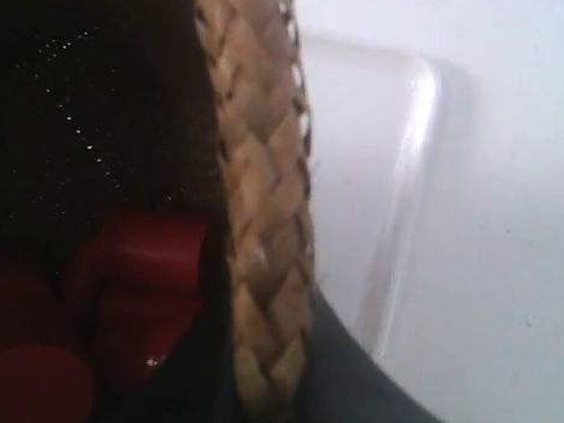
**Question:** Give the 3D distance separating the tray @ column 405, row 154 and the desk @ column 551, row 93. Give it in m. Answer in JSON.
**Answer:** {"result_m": 0.108}

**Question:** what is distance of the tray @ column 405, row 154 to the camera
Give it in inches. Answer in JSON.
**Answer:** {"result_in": 15.5}

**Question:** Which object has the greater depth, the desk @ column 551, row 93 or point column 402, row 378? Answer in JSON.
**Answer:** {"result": "desk @ column 551, row 93"}

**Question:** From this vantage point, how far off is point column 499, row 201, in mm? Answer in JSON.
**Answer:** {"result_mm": 383}

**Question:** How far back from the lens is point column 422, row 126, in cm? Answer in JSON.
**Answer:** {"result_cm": 40.0}

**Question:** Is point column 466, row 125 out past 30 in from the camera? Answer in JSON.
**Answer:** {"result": false}

